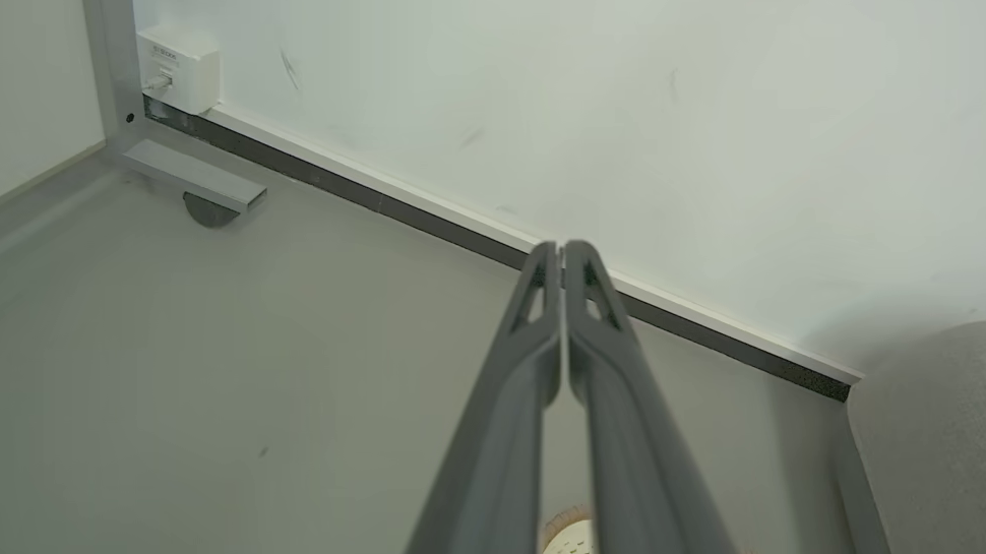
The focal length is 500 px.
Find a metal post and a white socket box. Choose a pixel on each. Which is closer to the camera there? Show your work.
Metal post: at (103, 2), depth: about 47.2 cm
White socket box: at (178, 68), depth: about 63.1 cm
Compare the depths: 47.2 < 63.1
Closer to the camera: metal post
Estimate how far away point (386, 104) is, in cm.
66.4
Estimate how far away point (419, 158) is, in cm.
70.5
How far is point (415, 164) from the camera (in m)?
0.71
